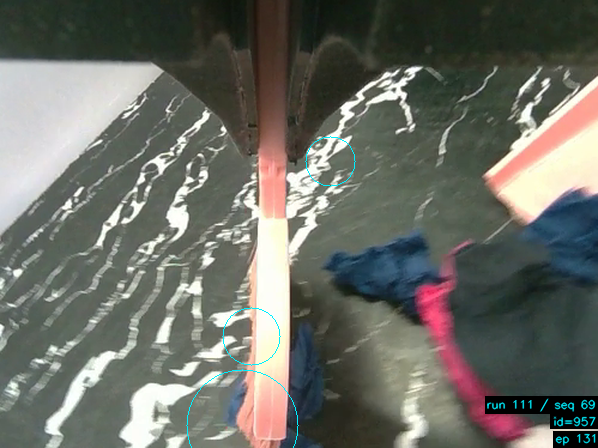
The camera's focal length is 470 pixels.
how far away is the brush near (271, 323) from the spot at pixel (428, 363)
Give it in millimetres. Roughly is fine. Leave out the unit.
107
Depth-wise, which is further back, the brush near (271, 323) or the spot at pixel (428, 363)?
spot at pixel (428, 363)
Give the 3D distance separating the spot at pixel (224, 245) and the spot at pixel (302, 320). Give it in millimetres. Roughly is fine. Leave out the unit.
81
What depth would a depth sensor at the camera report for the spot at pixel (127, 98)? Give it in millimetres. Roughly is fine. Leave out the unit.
489
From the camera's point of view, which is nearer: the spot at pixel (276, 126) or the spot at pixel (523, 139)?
spot at pixel (276, 126)
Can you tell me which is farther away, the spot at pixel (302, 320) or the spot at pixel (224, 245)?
spot at pixel (224, 245)
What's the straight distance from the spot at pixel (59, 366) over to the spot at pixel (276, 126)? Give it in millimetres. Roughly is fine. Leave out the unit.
243
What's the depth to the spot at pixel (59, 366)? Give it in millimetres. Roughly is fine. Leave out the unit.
277
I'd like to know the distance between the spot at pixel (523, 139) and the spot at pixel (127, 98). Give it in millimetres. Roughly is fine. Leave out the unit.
387
